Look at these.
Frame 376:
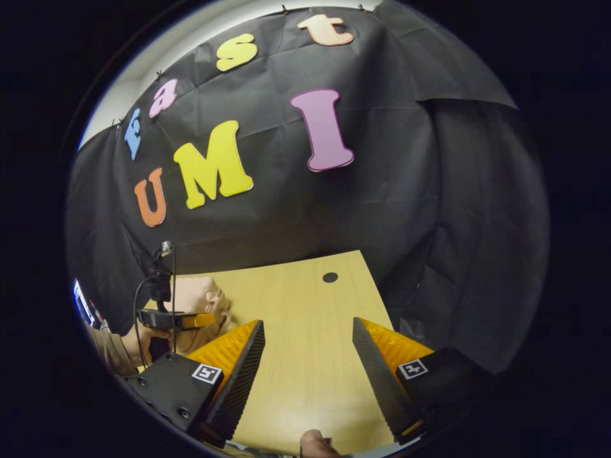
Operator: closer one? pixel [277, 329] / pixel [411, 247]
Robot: pixel [277, 329]
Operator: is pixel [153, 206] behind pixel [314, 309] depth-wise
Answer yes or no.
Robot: yes
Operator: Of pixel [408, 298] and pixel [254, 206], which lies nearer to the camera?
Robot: pixel [254, 206]
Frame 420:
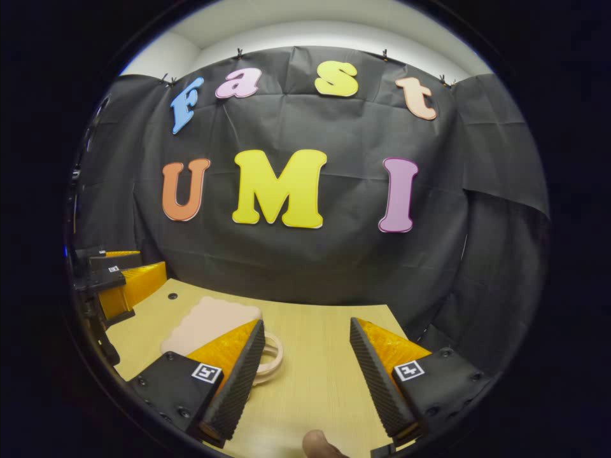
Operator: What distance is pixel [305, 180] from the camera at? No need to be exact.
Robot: 74 cm
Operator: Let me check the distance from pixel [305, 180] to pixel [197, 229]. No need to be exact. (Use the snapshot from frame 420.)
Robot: 50 cm
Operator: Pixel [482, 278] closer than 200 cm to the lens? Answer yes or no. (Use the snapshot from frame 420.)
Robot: yes
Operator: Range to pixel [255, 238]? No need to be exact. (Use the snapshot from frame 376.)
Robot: 82 cm
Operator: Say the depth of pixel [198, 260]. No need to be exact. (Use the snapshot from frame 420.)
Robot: 83 cm
